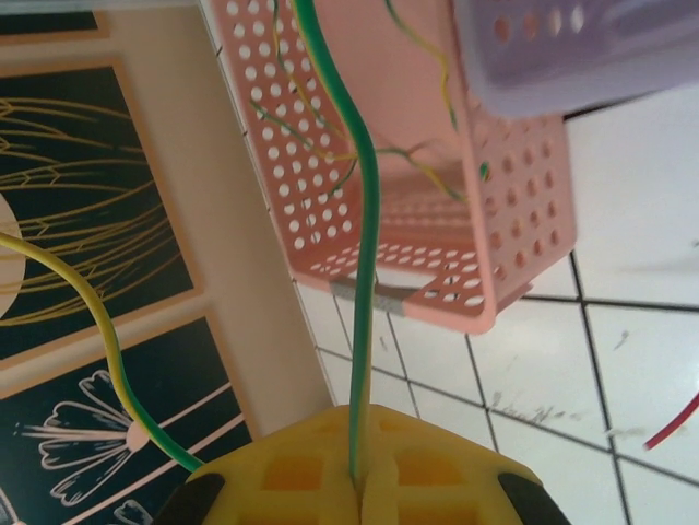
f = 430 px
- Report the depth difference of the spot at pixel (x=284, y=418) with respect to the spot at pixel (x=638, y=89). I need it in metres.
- 0.553 metres.
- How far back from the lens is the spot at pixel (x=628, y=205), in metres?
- 0.203 metres.
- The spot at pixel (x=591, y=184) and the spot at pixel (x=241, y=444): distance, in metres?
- 0.596 metres.
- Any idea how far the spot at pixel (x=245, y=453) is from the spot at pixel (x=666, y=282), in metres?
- 0.214 metres.
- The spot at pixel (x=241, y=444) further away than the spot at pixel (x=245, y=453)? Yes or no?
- Yes.
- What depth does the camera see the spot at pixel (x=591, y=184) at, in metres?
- 0.214 metres.
